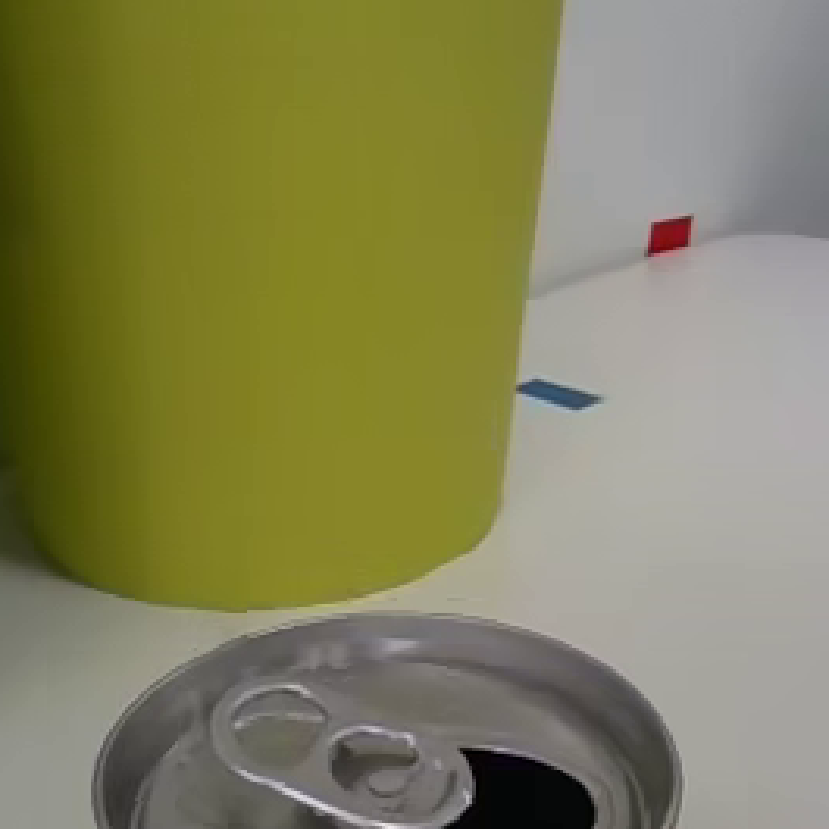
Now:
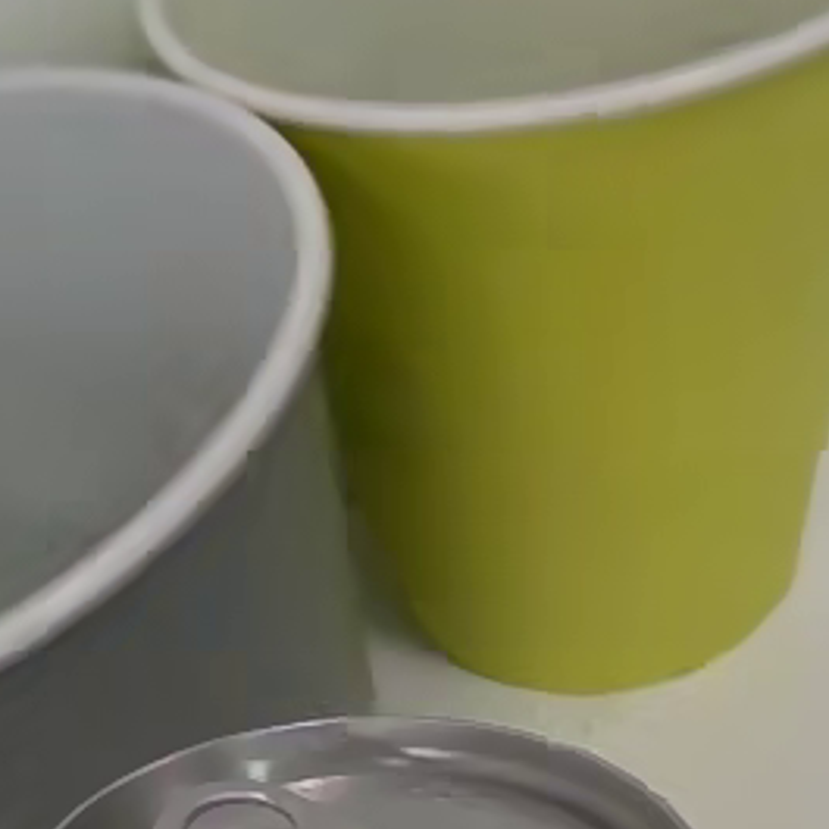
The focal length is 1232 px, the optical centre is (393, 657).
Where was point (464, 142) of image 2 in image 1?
out of view
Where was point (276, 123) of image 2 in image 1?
out of view
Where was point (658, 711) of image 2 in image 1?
hidden
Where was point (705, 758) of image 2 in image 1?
hidden
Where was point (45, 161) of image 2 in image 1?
out of view
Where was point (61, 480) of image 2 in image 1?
out of view
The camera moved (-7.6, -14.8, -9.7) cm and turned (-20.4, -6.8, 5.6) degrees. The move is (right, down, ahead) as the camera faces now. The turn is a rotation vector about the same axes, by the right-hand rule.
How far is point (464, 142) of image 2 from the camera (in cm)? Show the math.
Match in image 1: out of view, so can't triangulate
Depth ≈ 24.5 cm
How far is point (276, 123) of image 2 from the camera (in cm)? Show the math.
Match in image 1: out of view, so can't triangulate
Depth ≈ 25.9 cm
